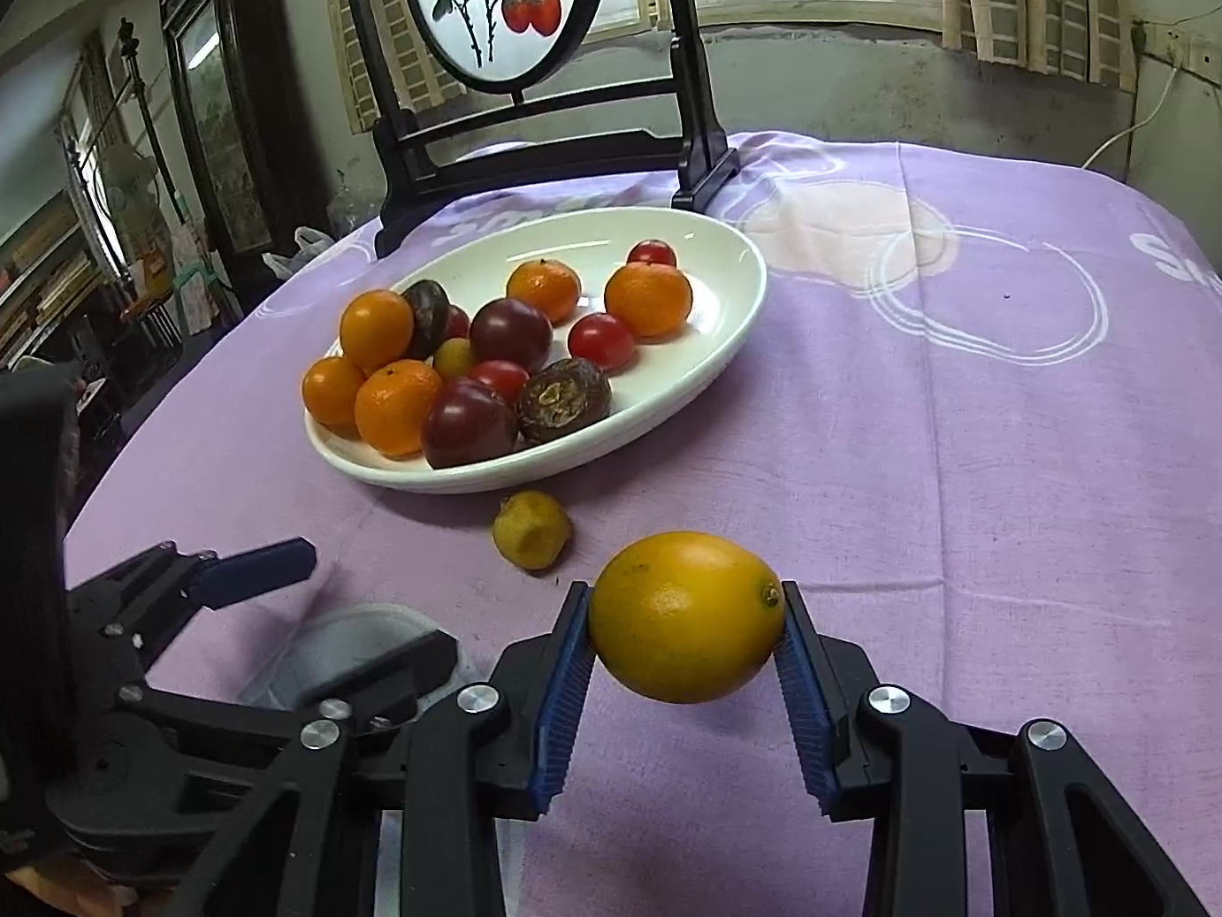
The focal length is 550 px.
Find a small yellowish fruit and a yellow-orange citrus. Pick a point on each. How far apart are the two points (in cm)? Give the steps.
Small yellowish fruit: at (530, 530), depth ~ 17.9 cm
Yellow-orange citrus: at (688, 618), depth ~ 9.8 cm
Difference across the image ~ 5.3 cm
Depth difference = 17.9 - 9.8 = 8.1 cm
Total distance = sqrt(difference across the image**2 + depth difference**2) = sqrt(5.3**2 + 8.1**2) = 9.7 cm
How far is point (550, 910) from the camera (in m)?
0.11
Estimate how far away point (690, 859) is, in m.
0.12
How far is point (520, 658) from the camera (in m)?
0.09
